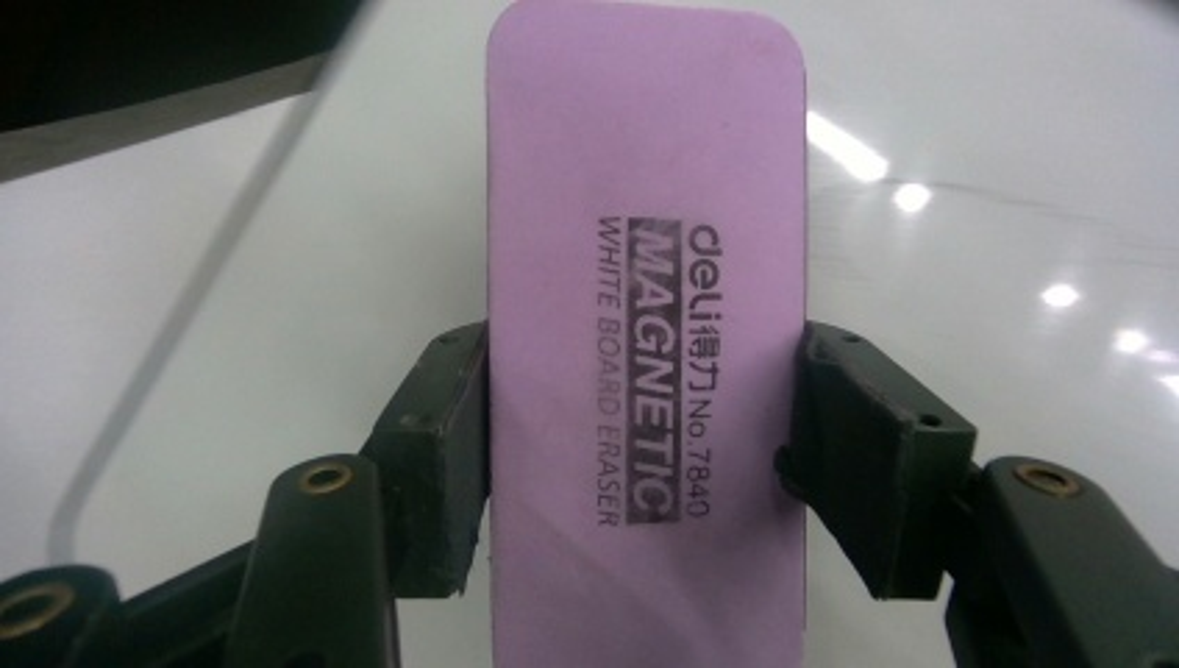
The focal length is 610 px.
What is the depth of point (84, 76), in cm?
34.2
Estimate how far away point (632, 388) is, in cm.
9.6
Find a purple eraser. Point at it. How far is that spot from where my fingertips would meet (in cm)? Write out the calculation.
Where the fingertips would meet: pixel (635, 380), depth ≈ 11.2 cm
Purple eraser: pixel (649, 98), depth ≈ 9.3 cm
Ahead = object depth - fingertip depth = 9.3 - 11.2 = -1.9 cm
Right of the fingertips ≈ 0.1 cm
Down from the fingertips ≈ -4.5 cm
Total distance = √(ahead² + right² + down²) = √((-1.9)² + 0.1² + (-4.5)²) = 4.9 cm
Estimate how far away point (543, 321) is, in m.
0.10
